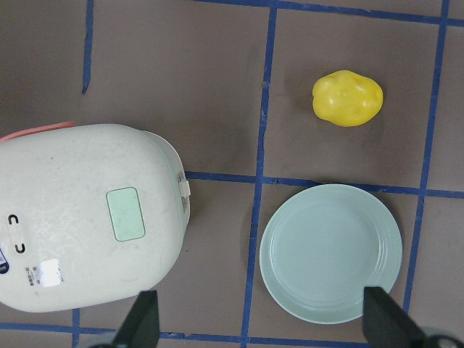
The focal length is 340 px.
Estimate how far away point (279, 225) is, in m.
0.470
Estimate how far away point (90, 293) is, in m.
0.297
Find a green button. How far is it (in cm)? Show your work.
Position in the image: (123, 199)
Endpoints: (120, 189), (131, 239)
Span in the image = √((131 − 120)² + (239 − 189)²) = 51 px
Physical span ≈ 4.5 cm
Depth = focal length × physical span / span in the image = 340 × 4.5 / 51 = 30.0 cm
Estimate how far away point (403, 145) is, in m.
0.480
